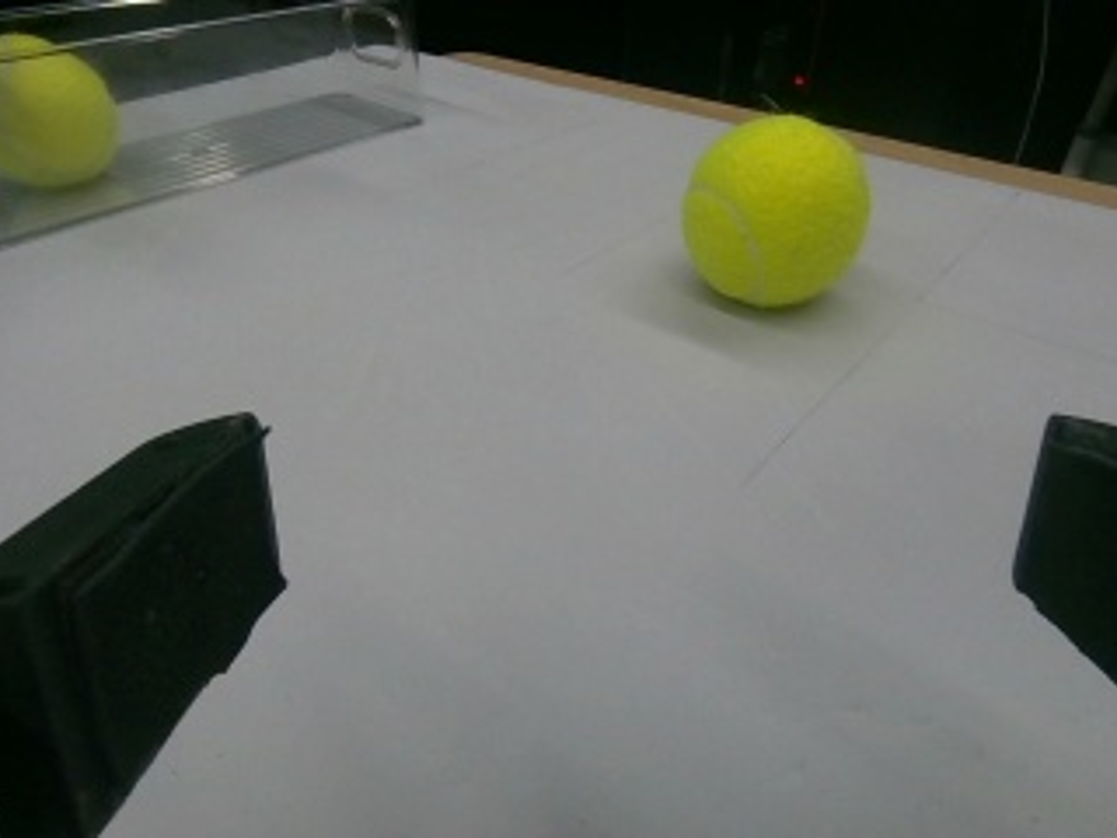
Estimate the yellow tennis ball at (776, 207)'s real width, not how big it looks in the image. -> 2.4 inches.
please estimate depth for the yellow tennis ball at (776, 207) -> 9.6 inches.
